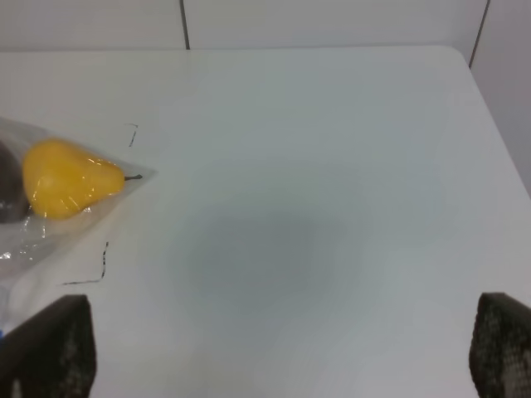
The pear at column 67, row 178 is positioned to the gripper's left.
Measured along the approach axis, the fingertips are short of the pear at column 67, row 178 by 33.8cm.
